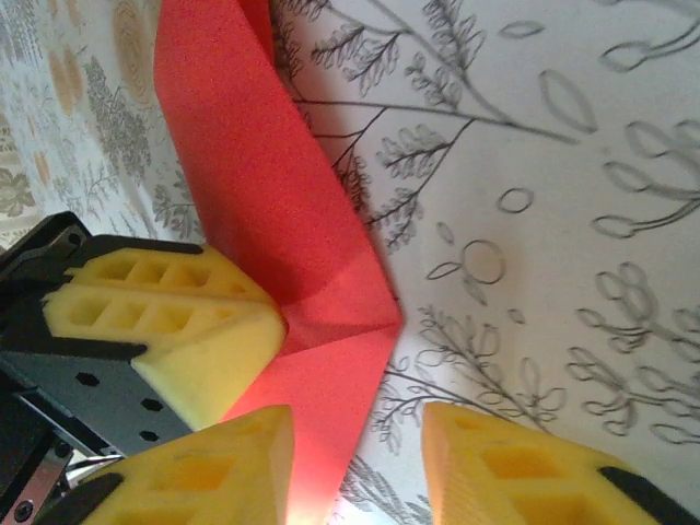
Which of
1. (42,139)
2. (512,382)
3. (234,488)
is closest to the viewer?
(234,488)

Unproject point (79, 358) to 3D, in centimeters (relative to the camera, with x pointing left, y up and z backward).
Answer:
(6.8, -2.4, -10.5)

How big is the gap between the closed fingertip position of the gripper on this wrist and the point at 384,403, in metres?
0.026

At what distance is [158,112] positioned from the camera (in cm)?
17.4

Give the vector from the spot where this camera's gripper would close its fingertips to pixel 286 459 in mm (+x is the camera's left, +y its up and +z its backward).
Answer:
(16, -9, -3)

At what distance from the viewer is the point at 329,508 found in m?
0.158

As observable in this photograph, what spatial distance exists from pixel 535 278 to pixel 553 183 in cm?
1.7

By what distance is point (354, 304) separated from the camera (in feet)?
0.361

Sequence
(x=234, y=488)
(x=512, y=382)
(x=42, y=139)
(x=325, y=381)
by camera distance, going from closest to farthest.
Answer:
(x=234, y=488) < (x=512, y=382) < (x=325, y=381) < (x=42, y=139)

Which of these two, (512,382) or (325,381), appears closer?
(512,382)

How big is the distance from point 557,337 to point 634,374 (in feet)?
0.041

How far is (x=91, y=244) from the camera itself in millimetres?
141

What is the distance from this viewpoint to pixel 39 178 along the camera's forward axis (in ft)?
1.525

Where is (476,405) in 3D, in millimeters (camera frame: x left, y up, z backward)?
(-27, -31, -94)

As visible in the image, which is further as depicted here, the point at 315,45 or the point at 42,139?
the point at 42,139

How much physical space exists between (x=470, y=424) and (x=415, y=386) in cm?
2.9

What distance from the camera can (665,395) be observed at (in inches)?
2.54

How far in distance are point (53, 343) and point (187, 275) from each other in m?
0.040

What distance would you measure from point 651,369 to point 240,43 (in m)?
0.106

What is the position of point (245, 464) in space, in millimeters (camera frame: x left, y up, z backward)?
(17, -32, -66)

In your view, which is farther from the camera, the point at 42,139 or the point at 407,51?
the point at 42,139

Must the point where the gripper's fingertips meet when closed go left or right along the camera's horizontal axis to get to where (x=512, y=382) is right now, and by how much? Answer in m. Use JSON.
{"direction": "right", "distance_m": 0.030}

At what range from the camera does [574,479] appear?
6.1cm

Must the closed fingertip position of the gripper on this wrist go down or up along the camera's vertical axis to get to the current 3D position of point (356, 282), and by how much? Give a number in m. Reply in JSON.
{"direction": "up", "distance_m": 0.030}

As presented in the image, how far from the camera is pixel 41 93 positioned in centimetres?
33.2

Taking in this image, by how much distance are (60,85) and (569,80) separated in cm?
32.8

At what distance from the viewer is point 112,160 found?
0.242 m
